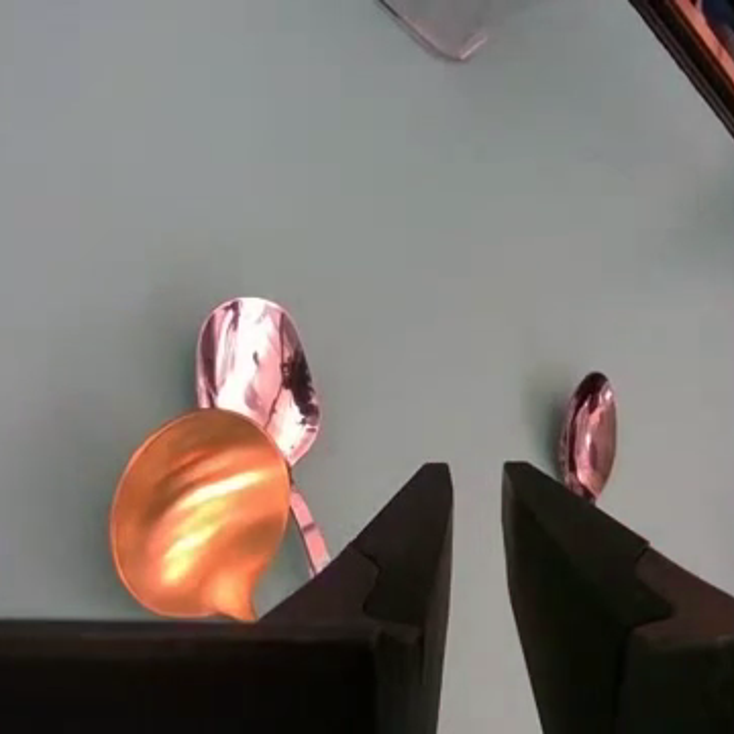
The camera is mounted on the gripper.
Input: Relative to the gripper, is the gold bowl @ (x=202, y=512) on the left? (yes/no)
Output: yes
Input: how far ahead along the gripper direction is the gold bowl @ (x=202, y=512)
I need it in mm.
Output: 35mm
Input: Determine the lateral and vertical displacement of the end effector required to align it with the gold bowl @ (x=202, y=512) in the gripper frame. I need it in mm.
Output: left: 58mm / down: 26mm
